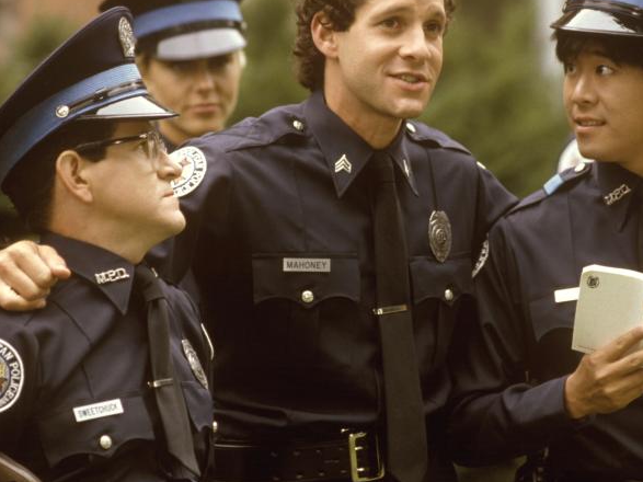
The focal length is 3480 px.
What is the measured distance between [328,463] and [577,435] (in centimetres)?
54

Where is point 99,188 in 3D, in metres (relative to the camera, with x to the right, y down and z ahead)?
(-0.41, -0.10, 6.50)

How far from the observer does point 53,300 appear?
636cm

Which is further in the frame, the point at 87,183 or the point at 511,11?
the point at 511,11

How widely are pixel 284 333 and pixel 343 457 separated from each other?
0.30m

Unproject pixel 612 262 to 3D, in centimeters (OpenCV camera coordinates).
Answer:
(61, 4, 723)

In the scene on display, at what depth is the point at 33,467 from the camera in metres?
6.16

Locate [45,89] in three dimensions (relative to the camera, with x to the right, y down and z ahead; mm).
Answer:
(-518, -285, 6547)

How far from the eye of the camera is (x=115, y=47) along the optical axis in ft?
22.2

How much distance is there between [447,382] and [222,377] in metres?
0.49

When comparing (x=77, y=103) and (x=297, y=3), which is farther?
(x=297, y=3)

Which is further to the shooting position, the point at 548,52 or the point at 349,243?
the point at 548,52

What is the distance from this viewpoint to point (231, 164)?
24.7ft

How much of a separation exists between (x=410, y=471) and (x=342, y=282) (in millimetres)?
444

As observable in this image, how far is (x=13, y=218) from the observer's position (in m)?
13.4

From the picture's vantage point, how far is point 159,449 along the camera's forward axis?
6393 mm

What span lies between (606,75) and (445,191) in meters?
0.69

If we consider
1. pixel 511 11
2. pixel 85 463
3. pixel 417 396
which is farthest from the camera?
pixel 511 11

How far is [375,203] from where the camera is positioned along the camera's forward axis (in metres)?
7.59

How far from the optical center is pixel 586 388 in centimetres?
667

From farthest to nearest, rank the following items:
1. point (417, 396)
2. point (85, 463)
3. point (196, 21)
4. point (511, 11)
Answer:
point (511, 11), point (196, 21), point (417, 396), point (85, 463)

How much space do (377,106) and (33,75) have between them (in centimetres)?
119

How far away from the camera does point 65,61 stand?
6588 mm
